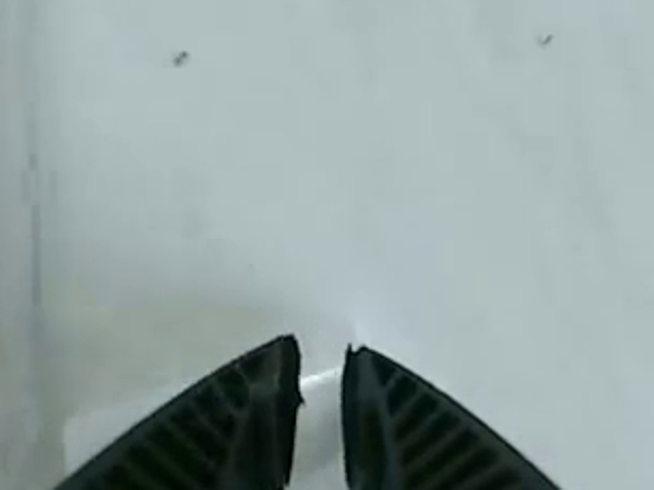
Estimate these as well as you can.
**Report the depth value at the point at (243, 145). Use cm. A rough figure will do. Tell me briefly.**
About 15 cm from the camera.

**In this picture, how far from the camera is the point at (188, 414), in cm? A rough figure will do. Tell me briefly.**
Around 12 cm.

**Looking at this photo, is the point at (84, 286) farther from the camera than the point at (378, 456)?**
Yes

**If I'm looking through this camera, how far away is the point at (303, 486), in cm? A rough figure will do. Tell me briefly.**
16 cm.

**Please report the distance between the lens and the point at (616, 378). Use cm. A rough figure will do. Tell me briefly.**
Depth: 15 cm.

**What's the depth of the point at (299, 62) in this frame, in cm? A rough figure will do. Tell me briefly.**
About 15 cm from the camera.

